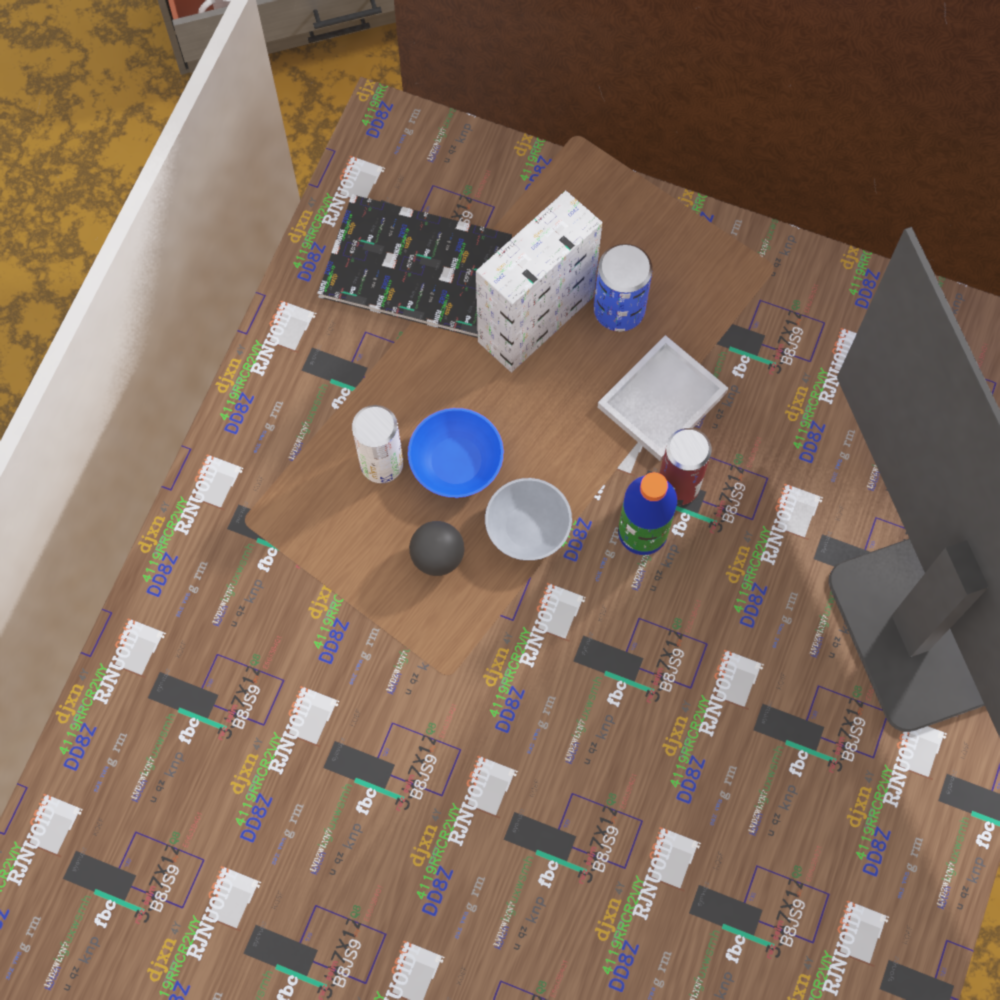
Prompt: Report the depth value at the box seen at (537, 281). (in cm) No need to be exact. Write numbers in words.
Response: Two hundred four centimetres

Prompt: Straight-line distance, the point at (835, 571) to the can seen at (378, 443)? (in cm) No need to be exact. Write numbers in words.
Response: Fifty-eight centimetres

Prompt: What distance separates the monitor seen at (936, 499) from the camera? (in cm) No need to be exact. Write numbers in words.
Response: One hundred ninety centimetres

